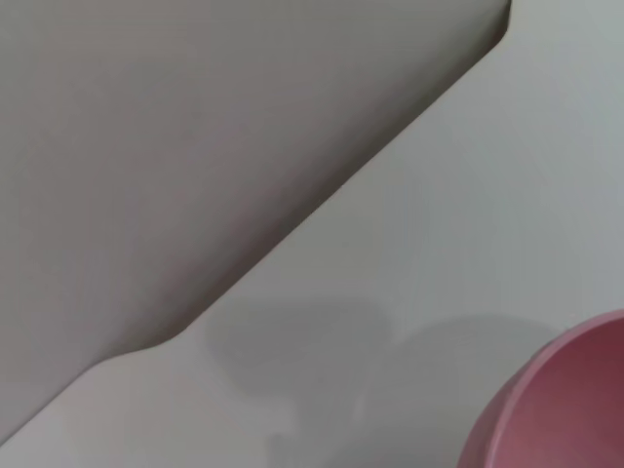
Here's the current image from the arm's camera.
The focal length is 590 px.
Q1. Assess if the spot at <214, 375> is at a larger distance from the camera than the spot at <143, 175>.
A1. yes

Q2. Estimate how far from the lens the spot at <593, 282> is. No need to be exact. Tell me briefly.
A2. 329 mm, roughly.

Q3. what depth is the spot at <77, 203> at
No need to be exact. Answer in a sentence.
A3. Its depth is about 277 mm.

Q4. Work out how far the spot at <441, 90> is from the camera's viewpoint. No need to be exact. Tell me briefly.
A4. 461 mm.

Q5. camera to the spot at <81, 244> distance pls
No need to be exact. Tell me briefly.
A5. Roughly 295 mm.

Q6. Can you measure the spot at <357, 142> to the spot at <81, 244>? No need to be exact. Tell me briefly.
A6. Roughly 207 mm.

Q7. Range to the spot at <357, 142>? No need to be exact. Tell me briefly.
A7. Depth: 422 mm.

